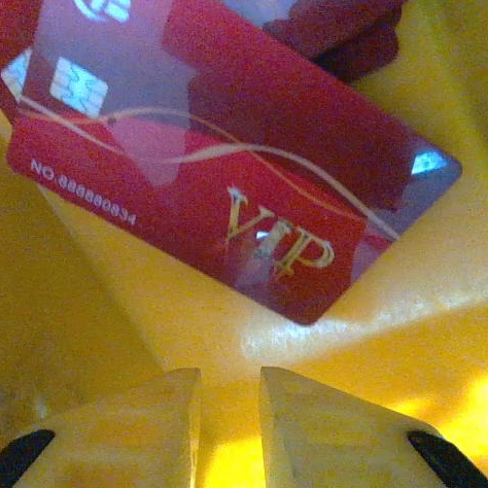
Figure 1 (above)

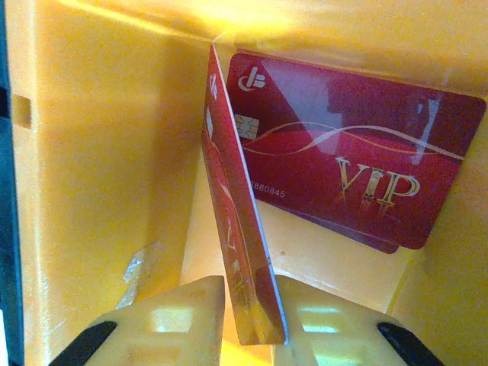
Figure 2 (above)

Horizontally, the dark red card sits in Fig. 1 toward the left.
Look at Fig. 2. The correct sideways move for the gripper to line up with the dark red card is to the right.
